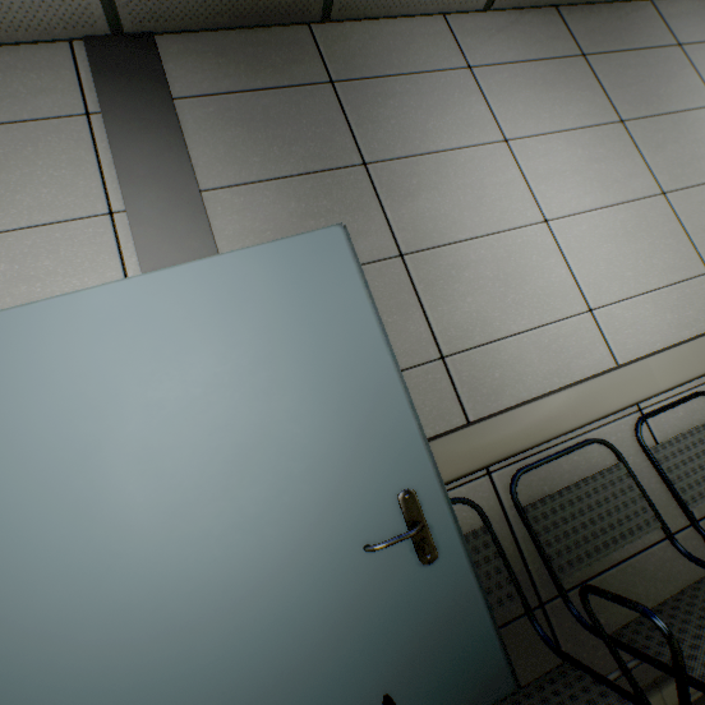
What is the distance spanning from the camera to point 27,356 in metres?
1.26

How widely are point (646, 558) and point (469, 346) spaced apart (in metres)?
1.09

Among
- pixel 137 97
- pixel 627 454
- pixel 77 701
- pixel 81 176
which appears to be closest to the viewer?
pixel 77 701

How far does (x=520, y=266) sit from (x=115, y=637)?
2055 millimetres

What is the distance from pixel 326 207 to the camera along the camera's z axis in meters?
1.79

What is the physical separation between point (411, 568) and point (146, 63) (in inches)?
90.0

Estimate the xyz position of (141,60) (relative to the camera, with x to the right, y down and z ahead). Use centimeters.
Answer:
(-95, -130, 171)

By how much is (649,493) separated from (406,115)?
6.71 ft

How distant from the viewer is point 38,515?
1.18 metres

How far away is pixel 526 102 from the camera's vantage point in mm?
2238

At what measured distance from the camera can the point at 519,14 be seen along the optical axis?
2410mm

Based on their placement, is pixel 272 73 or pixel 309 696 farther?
pixel 272 73

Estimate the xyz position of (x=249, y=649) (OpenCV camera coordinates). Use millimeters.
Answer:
(-299, 848, 1203)

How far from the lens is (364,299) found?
4.86 feet

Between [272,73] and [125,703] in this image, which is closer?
[125,703]

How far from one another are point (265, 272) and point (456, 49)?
1829 mm

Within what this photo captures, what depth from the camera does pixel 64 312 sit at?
4.28 ft

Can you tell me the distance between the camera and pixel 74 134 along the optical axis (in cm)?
159

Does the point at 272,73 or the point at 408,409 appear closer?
the point at 408,409

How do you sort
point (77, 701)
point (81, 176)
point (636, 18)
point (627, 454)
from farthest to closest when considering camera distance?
point (636, 18), point (627, 454), point (81, 176), point (77, 701)

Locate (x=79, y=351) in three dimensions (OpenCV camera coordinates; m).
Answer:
(-0.89, 0.00, 1.29)

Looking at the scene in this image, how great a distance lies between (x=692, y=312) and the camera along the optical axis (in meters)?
2.14

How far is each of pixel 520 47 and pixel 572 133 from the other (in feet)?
2.01
